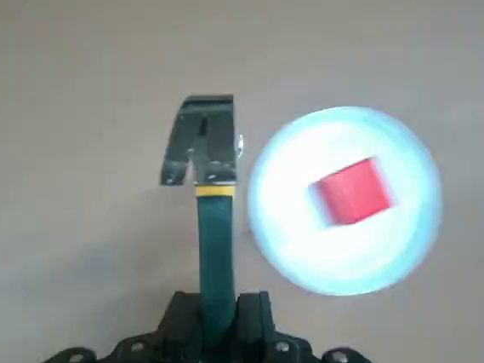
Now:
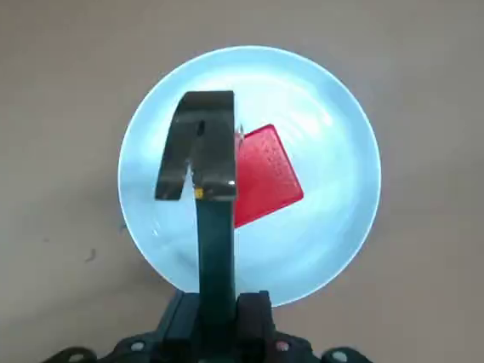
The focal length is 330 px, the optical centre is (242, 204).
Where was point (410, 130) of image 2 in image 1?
[450, 166]
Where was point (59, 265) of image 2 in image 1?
[194, 265]
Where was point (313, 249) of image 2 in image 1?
[391, 250]
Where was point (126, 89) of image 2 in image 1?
[254, 131]
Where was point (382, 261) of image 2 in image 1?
[439, 260]
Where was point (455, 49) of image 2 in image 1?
[474, 114]
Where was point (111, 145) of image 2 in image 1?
[242, 171]
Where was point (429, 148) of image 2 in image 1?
[464, 178]
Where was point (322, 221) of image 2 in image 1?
[396, 229]
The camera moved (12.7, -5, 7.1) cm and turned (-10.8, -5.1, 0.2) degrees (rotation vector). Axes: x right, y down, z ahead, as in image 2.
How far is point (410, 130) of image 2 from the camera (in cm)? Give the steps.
Same point in image 1: (450, 166)
Lens distortion: small
Corrected for the turn = (450, 166) rotated by (10.8, 5.1, -0.2) degrees = (504, 95)
Shift in x = 504 − 410 = 94 px
Pixels from centre = 504 − 242 = 262 px
Depth = (focal length × move right − pixels from centre × move ahead) ÷ shift = (330 × 12.7 − 262 × 7.1) ÷ 94 = (4191 − 1860.2) ÷ 94 = 2330.8 ÷ 94 = 24.8 cm
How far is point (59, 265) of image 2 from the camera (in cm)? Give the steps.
Same point in image 1: (194, 265)
Lens distortion: small
Corrected for the turn = (194, 265) rotated by (10.8, 5.1, -0.2) degrees = (224, 202)
Shift in x = 224 − 59 = 165 px
Pixels from centre = 224 − 242 = -18 px
Depth = (focal length × move right − pixels from centre × move ahead) ÷ shift = (330 × 12.7 − (-18) × 7.1) ÷ 165 = (4191 − (-127.8)) ÷ 165 = 4318.8 ÷ 165 = 26.2 cm
